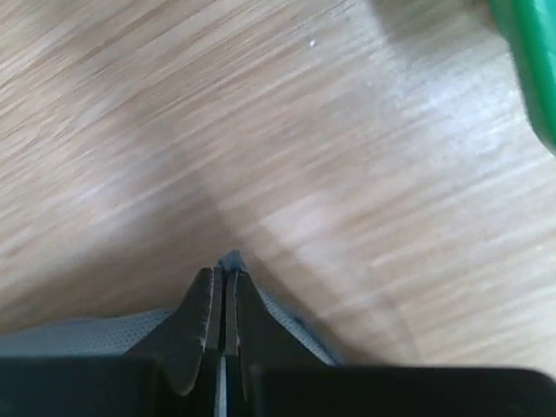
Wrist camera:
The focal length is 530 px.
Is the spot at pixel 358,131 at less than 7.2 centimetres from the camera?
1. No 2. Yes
1. No
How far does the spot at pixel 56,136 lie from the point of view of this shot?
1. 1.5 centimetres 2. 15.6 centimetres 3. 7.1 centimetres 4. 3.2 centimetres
2. 15.6 centimetres
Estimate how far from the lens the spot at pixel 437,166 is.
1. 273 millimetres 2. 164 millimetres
2. 164 millimetres
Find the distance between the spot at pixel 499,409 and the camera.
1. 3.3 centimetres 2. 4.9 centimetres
1. 3.3 centimetres
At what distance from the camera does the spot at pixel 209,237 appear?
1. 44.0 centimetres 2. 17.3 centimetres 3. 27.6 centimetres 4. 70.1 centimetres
2. 17.3 centimetres
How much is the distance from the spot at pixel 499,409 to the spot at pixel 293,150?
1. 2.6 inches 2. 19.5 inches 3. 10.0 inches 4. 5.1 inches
4. 5.1 inches
